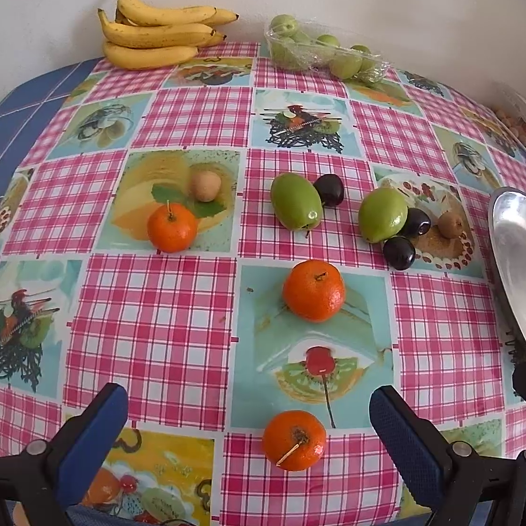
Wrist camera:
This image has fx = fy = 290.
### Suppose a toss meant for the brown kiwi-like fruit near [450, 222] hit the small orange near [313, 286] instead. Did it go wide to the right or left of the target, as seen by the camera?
Left

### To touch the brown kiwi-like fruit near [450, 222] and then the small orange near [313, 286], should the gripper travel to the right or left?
Left

